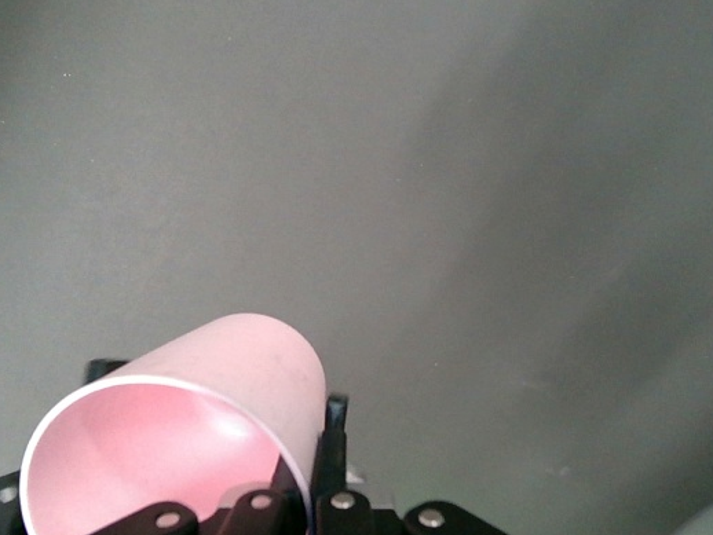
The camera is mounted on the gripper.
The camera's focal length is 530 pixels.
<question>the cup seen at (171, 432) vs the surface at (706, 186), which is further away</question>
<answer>surface at (706, 186)</answer>
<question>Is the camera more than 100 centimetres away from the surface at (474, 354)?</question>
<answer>Nope</answer>
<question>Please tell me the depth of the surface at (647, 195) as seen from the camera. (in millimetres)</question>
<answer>561</answer>
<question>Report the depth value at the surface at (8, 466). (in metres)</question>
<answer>0.673</answer>
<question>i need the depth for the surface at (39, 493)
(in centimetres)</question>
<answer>13.6</answer>
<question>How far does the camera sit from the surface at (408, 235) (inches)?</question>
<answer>22.4</answer>
